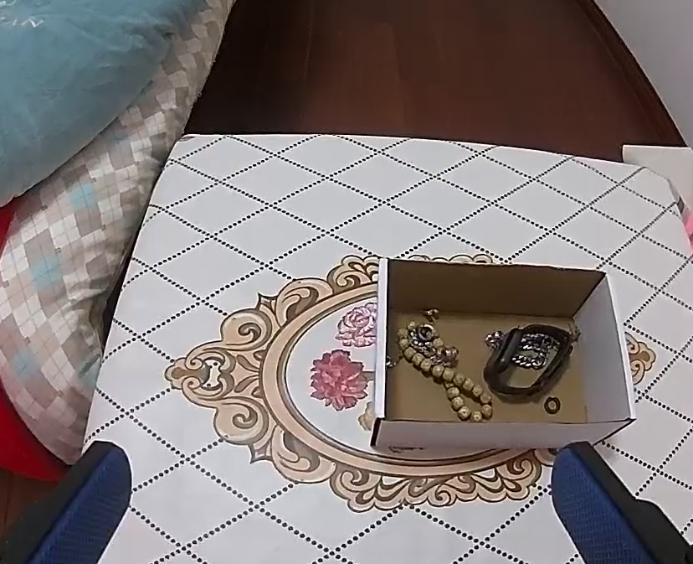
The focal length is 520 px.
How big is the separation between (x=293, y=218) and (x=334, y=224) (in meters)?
0.04

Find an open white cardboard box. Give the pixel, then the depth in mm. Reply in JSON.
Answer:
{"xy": [614, 323], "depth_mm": 338}

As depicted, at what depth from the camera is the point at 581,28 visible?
4.881 feet

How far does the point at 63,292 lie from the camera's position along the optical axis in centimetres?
41.6

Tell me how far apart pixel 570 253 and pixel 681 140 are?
0.97m

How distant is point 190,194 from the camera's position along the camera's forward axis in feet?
1.58

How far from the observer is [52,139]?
16.35 inches

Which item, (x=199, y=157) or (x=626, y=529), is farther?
(x=199, y=157)

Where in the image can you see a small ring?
(551,403)

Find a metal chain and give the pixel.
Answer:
(526, 358)

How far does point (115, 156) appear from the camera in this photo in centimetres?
50.0

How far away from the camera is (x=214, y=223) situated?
0.46 metres

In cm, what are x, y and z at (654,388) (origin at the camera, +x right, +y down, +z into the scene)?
(26.6, 9.0, 37.9)

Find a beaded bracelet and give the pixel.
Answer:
(438, 364)

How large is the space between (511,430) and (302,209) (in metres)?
0.27

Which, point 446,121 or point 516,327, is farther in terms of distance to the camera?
point 446,121

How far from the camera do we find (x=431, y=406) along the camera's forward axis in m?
0.37

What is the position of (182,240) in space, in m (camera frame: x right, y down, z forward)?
(-0.151, -0.039, 0.454)

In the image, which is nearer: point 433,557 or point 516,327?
point 433,557

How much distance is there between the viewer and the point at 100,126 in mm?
483

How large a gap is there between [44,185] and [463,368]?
43.1cm
